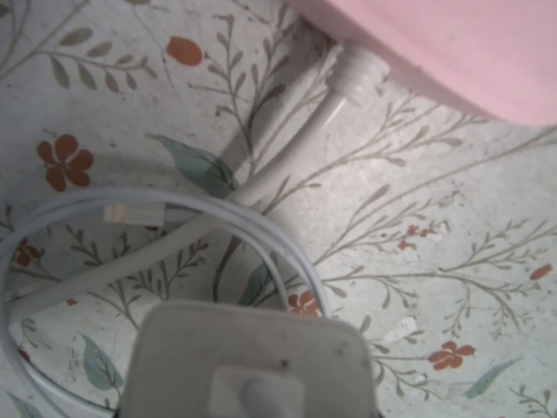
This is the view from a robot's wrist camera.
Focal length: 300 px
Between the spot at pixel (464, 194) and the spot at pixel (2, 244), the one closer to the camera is the spot at pixel (2, 244).
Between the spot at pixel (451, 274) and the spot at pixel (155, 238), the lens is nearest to the spot at pixel (155, 238).
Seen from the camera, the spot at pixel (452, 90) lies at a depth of 64 millimetres.
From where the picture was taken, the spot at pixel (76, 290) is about 96 millimetres away.
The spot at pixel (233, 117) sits 88 millimetres from the camera.
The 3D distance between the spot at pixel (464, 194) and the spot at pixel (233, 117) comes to 82 millimetres.
